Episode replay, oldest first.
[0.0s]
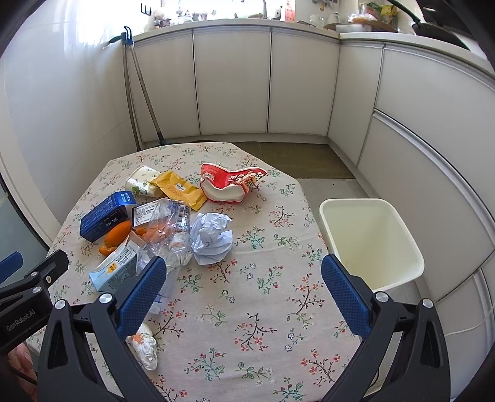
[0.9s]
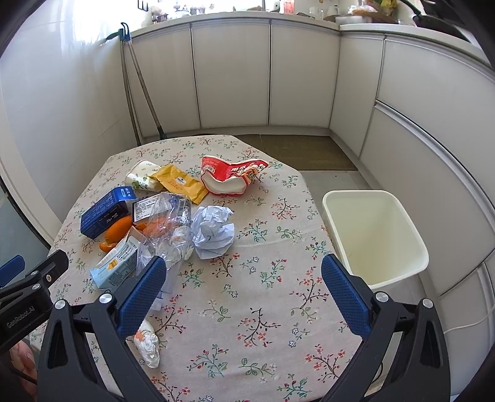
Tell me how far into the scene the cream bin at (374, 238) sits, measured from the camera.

Approximately 438 mm

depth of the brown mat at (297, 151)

Approximately 1012 mm

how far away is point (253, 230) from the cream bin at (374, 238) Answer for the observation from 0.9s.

Approximately 372 mm

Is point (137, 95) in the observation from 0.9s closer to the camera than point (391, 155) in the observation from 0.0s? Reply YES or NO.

NO

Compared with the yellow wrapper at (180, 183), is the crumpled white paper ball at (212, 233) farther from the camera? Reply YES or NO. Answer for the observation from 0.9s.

NO

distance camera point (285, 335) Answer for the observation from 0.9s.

Approximately 199 mm

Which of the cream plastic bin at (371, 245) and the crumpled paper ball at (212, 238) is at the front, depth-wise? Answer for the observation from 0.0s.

The crumpled paper ball

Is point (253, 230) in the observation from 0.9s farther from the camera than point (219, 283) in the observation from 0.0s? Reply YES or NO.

YES

